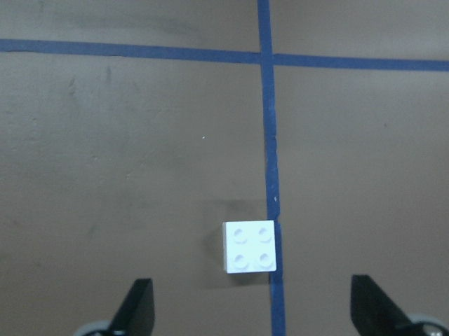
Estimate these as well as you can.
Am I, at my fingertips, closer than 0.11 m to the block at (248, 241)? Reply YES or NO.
YES
